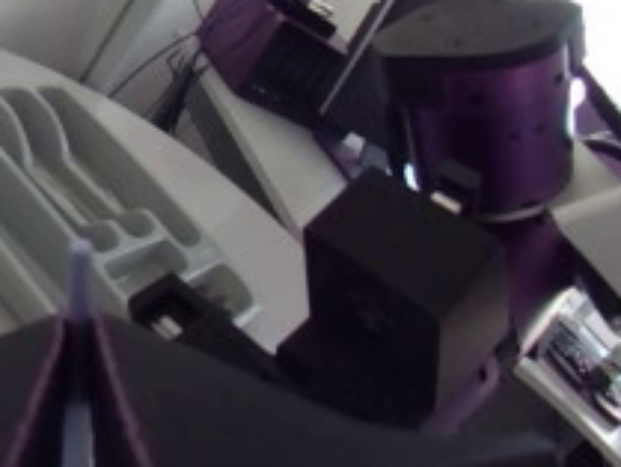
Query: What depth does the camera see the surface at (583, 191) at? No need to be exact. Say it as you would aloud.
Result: Eight inches
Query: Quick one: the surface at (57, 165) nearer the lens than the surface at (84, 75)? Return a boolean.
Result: True
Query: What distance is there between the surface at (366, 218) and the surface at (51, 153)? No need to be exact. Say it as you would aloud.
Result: Twenty-four inches
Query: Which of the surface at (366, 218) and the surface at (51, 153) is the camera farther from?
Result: The surface at (51, 153)
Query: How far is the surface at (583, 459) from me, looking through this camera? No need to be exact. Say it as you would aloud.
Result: Seventy-seven inches
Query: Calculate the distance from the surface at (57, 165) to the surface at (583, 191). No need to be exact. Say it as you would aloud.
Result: Twenty-four inches
